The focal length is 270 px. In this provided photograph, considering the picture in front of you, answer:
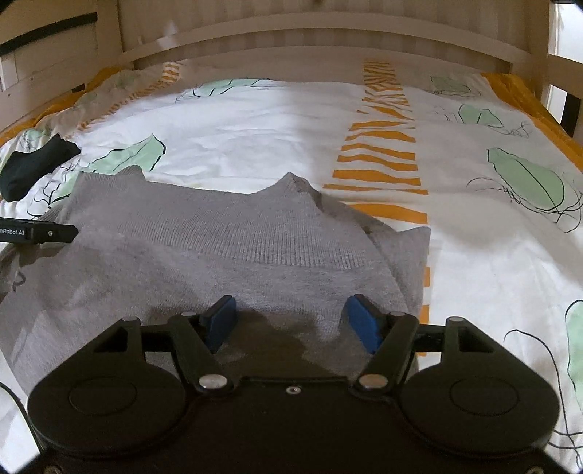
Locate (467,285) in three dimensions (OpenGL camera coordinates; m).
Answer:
(0.119, -0.031, -0.158)

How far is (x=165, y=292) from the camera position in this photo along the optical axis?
14.1 cm

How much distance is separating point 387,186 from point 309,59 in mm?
741

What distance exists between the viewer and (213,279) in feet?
0.48

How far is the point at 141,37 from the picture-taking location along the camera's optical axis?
89.1 centimetres

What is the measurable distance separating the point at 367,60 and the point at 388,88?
28.6cm

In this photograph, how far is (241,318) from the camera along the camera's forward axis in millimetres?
133

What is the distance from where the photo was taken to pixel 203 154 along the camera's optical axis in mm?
351

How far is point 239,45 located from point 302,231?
107.8 cm

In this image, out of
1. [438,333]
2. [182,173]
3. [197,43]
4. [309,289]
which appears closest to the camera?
[438,333]

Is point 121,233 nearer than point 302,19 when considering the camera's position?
Yes

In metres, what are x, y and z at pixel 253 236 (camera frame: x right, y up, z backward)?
(-0.024, 0.002, -0.157)

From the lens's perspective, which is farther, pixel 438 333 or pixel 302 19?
pixel 302 19

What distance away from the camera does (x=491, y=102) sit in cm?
49.1

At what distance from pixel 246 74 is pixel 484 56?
82.4cm

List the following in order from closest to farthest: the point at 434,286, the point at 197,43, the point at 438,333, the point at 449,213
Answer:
the point at 438,333
the point at 434,286
the point at 449,213
the point at 197,43

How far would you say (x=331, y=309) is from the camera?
131 mm

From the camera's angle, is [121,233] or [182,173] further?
[182,173]

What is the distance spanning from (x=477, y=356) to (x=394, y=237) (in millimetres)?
132

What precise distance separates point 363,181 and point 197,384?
9.82 inches

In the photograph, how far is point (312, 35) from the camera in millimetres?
784

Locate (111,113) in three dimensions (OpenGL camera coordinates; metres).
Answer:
(-0.588, 0.406, -0.654)

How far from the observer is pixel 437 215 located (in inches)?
8.37
